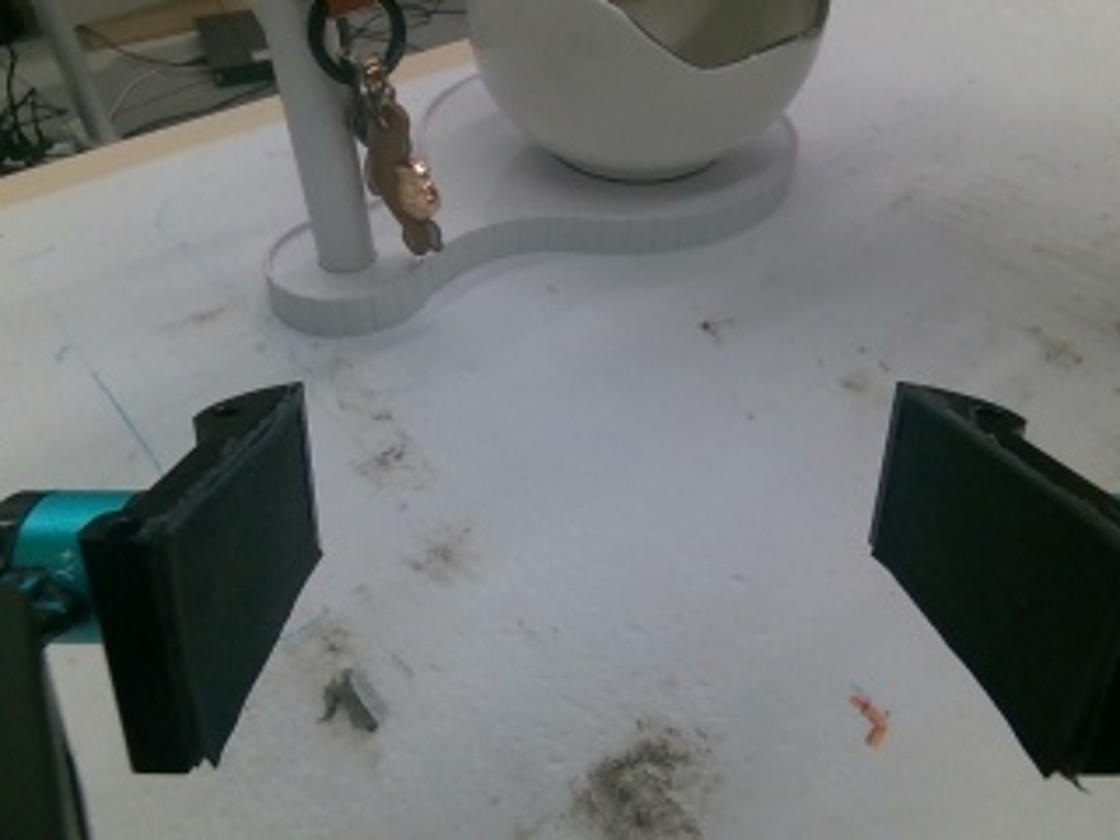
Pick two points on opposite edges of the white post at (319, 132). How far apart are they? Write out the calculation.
Real span ≈ 1.8 cm
Opposite edges: (291, 140), (345, 126)
Apparent span = √((345 − 291)² + (140 − 126)²) = 56 px
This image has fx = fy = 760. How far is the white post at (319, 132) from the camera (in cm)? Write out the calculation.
Depth = focal length × real span / apparent span = 760 × 1.8 / 56 = 24.4 cm
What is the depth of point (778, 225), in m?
0.313
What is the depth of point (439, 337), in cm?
26.1
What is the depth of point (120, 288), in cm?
28.1
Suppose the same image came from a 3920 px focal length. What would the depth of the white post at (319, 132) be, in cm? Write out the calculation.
Depth = focal length × real span / apparent span = 3920 × 1.8 / 56 = 126.0 cm
